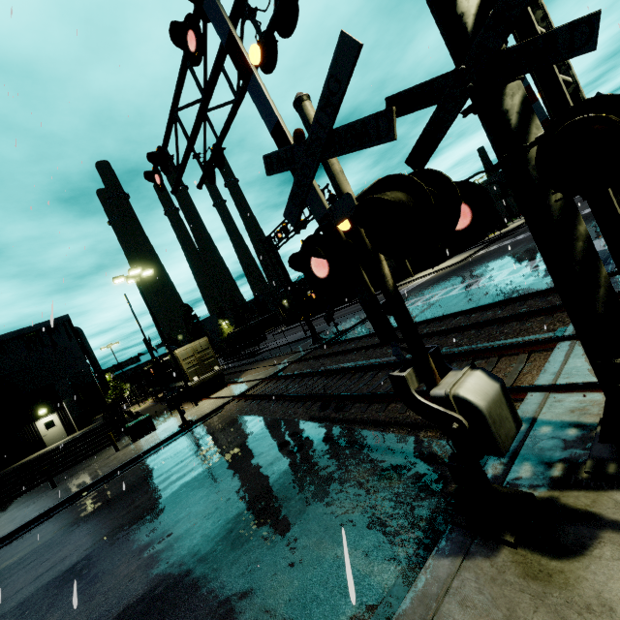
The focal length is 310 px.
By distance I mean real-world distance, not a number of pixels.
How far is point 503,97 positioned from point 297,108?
208 centimetres

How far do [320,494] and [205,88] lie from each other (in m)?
8.19

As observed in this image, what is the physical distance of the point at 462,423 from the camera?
117 inches

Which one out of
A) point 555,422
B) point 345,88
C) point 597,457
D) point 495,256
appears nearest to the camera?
point 345,88

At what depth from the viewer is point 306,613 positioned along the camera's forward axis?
3725 millimetres

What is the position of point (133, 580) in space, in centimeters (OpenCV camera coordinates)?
(-338, 518, 593)

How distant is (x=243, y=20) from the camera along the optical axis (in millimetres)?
5918

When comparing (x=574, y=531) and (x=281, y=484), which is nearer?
(x=574, y=531)

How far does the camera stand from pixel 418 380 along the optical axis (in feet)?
11.1

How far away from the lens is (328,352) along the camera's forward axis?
18859 mm

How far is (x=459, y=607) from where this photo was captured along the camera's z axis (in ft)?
9.26

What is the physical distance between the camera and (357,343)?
57.2 ft

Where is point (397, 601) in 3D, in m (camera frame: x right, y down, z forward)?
(0.94, 3.12, 3.32)

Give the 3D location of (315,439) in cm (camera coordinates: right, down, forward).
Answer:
(14, 344, 825)

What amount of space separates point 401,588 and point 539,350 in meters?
5.97

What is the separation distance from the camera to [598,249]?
13.7m

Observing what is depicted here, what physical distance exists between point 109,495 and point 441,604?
1313 cm

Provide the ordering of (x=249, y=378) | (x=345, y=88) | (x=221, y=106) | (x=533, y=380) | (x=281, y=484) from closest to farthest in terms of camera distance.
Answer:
(x=345, y=88) < (x=533, y=380) < (x=281, y=484) < (x=221, y=106) < (x=249, y=378)

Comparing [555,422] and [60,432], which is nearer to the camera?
[555,422]

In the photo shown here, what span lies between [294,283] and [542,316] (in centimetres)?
5575

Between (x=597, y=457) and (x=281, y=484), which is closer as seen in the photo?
(x=597, y=457)

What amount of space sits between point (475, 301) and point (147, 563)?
15.0 m

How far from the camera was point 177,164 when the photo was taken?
8.35 meters
